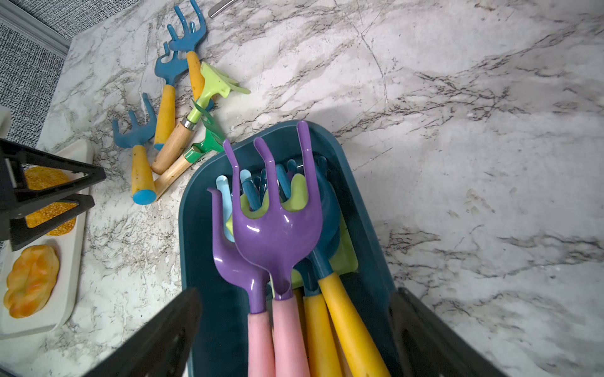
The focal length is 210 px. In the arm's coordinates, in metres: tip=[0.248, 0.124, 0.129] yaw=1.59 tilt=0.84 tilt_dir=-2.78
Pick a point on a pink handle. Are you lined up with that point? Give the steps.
Pink handle: at (290, 354)
Spot straight below the gripper: (331, 283)
Offset right in the picture ≈ -0.023 m
Offset up in the picture ≈ -0.039 m
Picture right, in the arm's axes = (cos(yaw), sin(yaw)) = (cos(1.59), sin(1.59)) = (-0.019, 1.000)
Picture up, in the arm's axes = (-sin(yaw), cos(yaw)) = (-1.000, -0.019)
Move = offset right × picture right + offset up × picture up = -0.023 × (-0.019, 1.000) + (-0.039) × (-1.000, -0.019) = (0.039, -0.022) m
Target = tip + move = (0.248, 0.124) + (0.039, -0.022) = (0.287, 0.102) m
Length of the move = √(0.039² + (-0.022)²) = 0.045 m
Lined up (within 0.02 m)? 0.045 ≥ 0.02, so no
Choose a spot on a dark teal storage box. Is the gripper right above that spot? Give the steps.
Dark teal storage box: at (219, 351)
Spot straight below the gripper: (331, 283)
Offset right in the picture ≈ -0.104 m
Offset up in the picture ≈ -0.058 m
Picture right, in the arm's axes = (cos(yaw), sin(yaw)) = (cos(1.59), sin(1.59)) = (-0.019, 1.000)
Picture up, in the arm's axes = (-sin(yaw), cos(yaw)) = (-1.000, -0.019)
Move = offset right × picture right + offset up × picture up = -0.104 × (-0.019, 1.000) + (-0.058) × (-1.000, -0.019) = (0.060, -0.103) m
Target = tip + move = (0.248, 0.124) + (0.060, -0.103) = (0.308, 0.021) m
Length of the move = √(0.060² + (-0.103)²) = 0.119 m
Lined up (within 0.02 m)? 0.119 ≥ 0.02, so no
